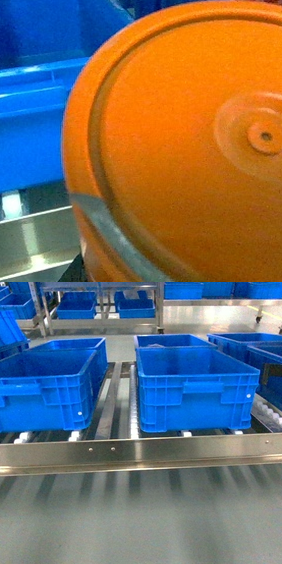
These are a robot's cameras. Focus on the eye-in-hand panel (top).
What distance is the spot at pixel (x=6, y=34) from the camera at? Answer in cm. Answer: 77.6 cm.
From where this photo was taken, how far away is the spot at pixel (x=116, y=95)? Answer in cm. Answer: 6.2 cm.
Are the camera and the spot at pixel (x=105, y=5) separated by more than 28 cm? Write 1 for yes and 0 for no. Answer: 1
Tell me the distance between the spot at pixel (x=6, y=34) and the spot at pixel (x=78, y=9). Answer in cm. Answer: 14.4 cm.
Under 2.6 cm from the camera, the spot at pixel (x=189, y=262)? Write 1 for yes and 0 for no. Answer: 0
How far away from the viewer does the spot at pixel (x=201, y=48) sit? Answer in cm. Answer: 6.4 cm.
